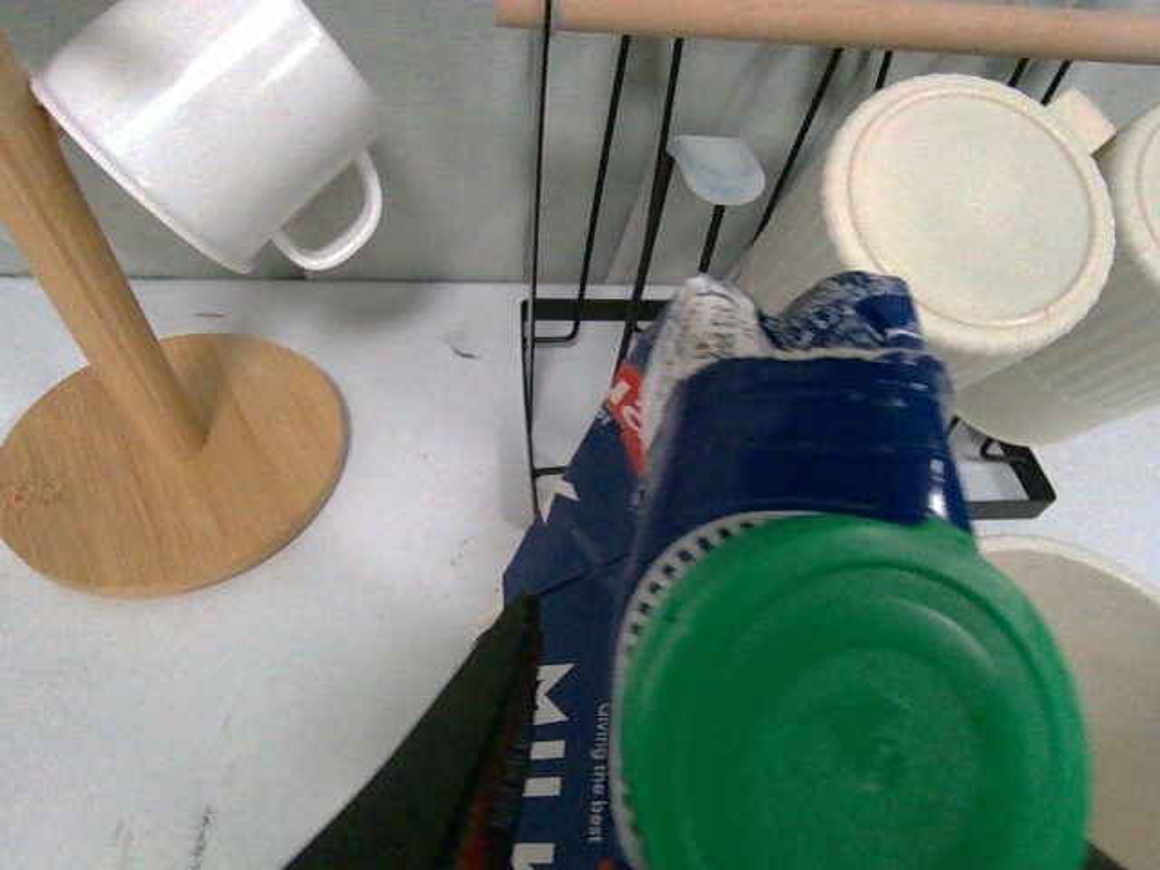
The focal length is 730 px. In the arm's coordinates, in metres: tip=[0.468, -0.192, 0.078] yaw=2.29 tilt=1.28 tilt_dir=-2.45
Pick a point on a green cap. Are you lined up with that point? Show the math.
Green cap: at (852, 709)
Spot straight below the gripper: (643, 598)
Error right in the image ≈ 0.007 m
Error up in the image ≈ -0.031 m
Image right, in the arm's axes = (cos(yaw), sin(yaw)) = (cos(2.29), sin(2.29)) = (-0.659, 0.752)
Image up, in the arm's axes = (-sin(yaw), cos(yaw)) = (-0.752, -0.659)
Move = error right · image right + error up · image up = 0.007 · (-0.659, 0.752) + (-0.031) · (-0.752, -0.659) = (0.019, 0.026) m
Target = tip + move = (0.468, -0.192) + (0.019, 0.026) = (0.487, -0.166) m
Length of the move = √(0.019² + 0.026²) = 0.032 m
Lined up (within 0.02 m)? 0.032 ≥ 0.02, so no
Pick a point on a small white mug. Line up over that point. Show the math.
Small white mug: at (209, 109)
Spot straight below the gripper: (643, 598)
Error right in the image ≈ -0.104 m
Error up in the image ≈ 0.129 m
Image right, in the arm's axes = (cos(yaw), sin(yaw)) = (cos(2.29), sin(2.29)) = (-0.659, 0.752)
Image up, in the arm's axes = (-sin(yaw), cos(yaw)) = (-0.752, -0.659)
Move = error right · image right + error up · image up = -0.104 · (-0.659, 0.752) + 0.129 · (-0.752, -0.659) = (-0.028, -0.163) m
Target = tip + move = (0.468, -0.192) + (-0.028, -0.163) = (0.440, -0.355) m
Length of the move = √((-0.028)² + (-0.163)²) = 0.165 m
Already lined up (within 0.02 m)? 0.165 ≥ 0.02, so no
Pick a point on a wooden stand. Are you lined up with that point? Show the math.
Wooden stand: at (165, 455)
Spot straight below the gripper: (643, 598)
Error right in the image ≈ -0.148 m
Error up in the image ≈ 0.126 m
Image right, in the arm's axes = (cos(yaw), sin(yaw)) = (cos(2.29), sin(2.29)) = (-0.659, 0.752)
Image up, in the arm's axes = (-sin(yaw), cos(yaw)) = (-0.752, -0.659)
Move = error right · image right + error up · image up = -0.148 · (-0.659, 0.752) + 0.126 · (-0.752, -0.659) = (0.003, -0.194) m
Target = tip + move = (0.468, -0.192) + (0.003, -0.194) = (0.471, -0.386) m
Length of the move = √(0.003² + (-0.194)²) = 0.194 m
Lined up (within 0.02 m)? 0.194 ≥ 0.02, so no
